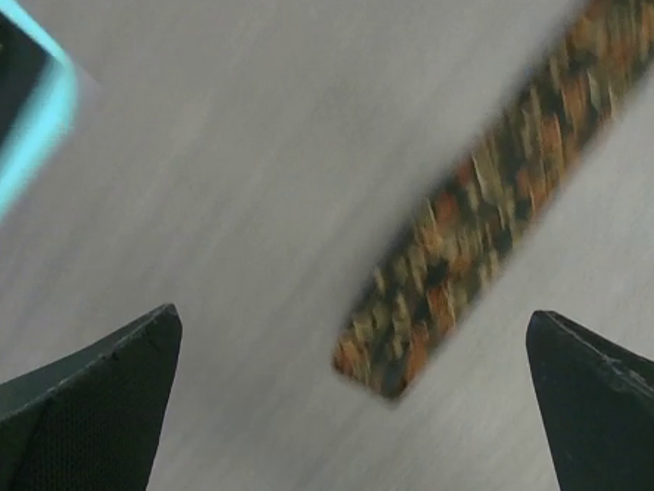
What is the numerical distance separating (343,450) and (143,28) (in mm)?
249

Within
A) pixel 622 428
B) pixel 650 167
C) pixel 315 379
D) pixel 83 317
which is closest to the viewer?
pixel 622 428

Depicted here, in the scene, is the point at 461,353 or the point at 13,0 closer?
the point at 461,353

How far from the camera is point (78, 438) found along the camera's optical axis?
0.322 ft

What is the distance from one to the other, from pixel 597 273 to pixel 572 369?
0.170 metres

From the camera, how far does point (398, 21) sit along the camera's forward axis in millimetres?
276

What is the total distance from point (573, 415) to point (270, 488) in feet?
0.823

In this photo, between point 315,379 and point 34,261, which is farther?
point 34,261

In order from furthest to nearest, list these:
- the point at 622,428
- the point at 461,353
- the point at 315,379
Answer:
1. the point at 315,379
2. the point at 461,353
3. the point at 622,428

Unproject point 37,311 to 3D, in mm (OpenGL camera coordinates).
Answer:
(-170, -39, -354)

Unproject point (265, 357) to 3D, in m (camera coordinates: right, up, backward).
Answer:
(-0.033, -0.061, -0.319)

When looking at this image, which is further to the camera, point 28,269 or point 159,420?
point 28,269

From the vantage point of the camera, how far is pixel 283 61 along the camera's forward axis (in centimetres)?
29.4

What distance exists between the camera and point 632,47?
0.807 ft

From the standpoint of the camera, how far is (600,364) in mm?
103

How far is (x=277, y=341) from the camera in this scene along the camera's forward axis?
0.316 meters

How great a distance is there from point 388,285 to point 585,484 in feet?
0.599

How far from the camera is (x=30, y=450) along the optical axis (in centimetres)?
8.4

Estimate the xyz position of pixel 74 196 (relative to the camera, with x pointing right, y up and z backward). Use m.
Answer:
(-0.142, 0.027, -0.337)

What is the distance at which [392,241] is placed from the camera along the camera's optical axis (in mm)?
291

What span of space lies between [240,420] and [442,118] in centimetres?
19.7

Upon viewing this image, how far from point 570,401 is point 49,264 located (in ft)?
1.028

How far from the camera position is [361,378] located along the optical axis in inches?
11.78
